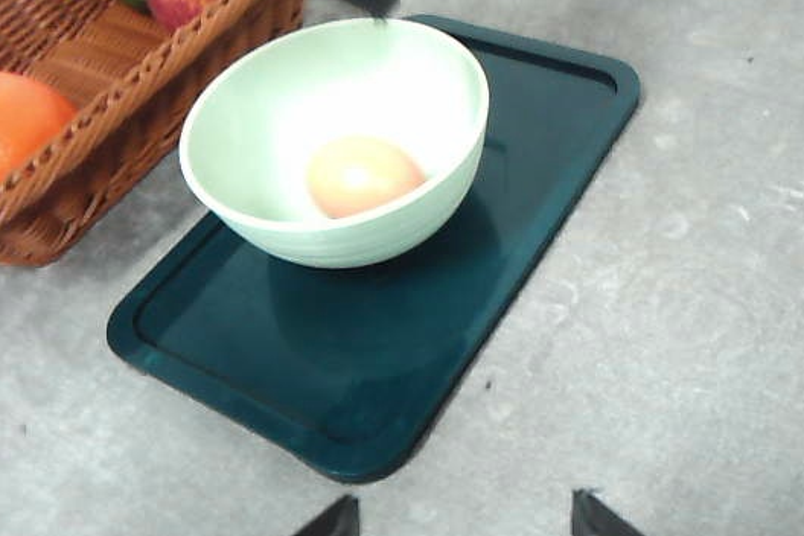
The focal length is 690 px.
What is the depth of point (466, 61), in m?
0.302
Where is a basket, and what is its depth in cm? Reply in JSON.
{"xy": [133, 76], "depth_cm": 32.7}
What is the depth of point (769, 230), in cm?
31.2
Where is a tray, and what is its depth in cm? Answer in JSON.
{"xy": [338, 363], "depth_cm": 29.7}
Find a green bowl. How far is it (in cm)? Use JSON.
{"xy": [396, 81], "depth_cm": 33.6}
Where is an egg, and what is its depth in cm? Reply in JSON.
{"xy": [355, 172], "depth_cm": 31.5}
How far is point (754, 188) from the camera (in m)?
0.326
